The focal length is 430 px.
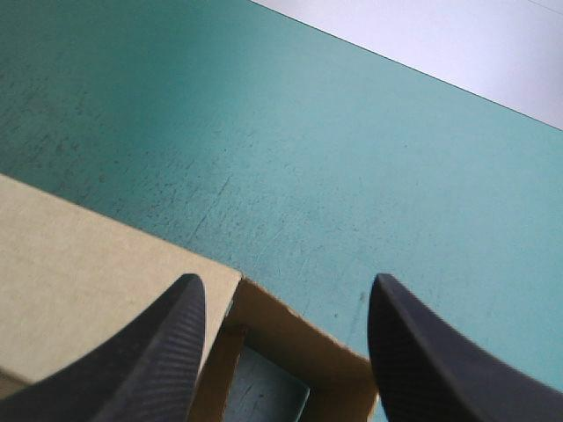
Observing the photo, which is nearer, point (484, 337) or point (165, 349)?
point (165, 349)

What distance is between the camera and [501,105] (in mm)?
656

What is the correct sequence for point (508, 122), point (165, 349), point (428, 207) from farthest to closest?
point (508, 122) → point (428, 207) → point (165, 349)

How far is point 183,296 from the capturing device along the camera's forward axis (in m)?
0.102

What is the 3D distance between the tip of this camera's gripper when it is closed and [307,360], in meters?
0.267

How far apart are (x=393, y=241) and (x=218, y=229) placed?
205 millimetres

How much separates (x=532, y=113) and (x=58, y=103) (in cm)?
65.5

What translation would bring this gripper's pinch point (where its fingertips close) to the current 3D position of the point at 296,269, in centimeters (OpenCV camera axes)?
(1.6, 5.4, 35.2)

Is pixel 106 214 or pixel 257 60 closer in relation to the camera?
pixel 106 214

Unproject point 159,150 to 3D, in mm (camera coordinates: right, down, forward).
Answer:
(-140, -46, 503)

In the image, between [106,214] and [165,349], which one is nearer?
[165,349]

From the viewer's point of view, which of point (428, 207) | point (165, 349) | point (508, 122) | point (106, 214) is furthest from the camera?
point (508, 122)

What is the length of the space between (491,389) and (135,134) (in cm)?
49.1

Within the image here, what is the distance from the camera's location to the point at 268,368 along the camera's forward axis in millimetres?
425

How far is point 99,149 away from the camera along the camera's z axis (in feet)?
1.604

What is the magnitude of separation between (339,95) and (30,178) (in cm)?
38.8

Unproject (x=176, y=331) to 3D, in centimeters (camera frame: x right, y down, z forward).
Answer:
(-2.2, 3.0, 9.4)

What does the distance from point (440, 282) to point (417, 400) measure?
1.477 ft

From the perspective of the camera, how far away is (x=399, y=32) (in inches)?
26.78

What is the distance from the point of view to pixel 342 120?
1.896 feet

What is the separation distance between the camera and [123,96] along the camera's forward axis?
52.6cm

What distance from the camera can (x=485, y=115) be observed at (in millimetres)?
637

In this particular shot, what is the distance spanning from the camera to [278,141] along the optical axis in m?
0.542

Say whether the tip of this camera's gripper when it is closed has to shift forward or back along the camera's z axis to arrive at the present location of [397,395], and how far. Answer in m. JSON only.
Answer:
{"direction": "back", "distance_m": 0.025}

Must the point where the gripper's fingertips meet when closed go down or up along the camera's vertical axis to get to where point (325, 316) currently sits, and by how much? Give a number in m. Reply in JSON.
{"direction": "down", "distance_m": 0.100}

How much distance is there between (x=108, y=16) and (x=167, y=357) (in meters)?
0.587

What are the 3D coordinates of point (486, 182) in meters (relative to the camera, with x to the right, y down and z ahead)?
(0.275, -0.011, 0.583)
